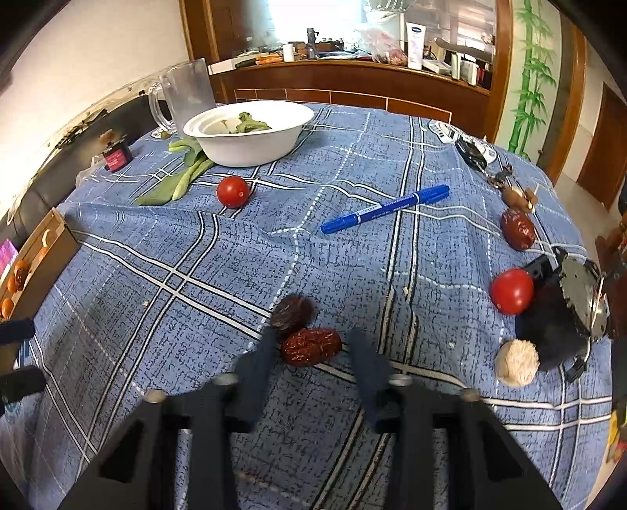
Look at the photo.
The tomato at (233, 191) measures 2.9 cm across.
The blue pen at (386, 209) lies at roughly 18.4 cm from the camera.
